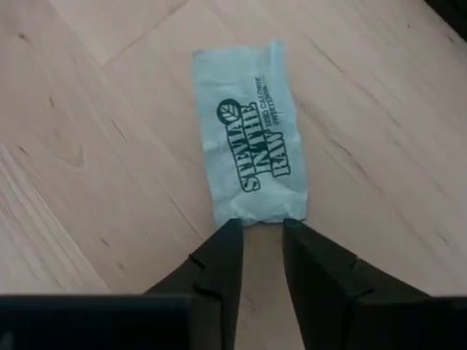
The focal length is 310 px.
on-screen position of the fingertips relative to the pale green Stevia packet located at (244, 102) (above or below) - Below.
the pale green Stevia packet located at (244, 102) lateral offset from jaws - Left 0.2 inches.
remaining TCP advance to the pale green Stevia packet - 0.6 inches.
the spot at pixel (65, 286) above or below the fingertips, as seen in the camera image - Below.
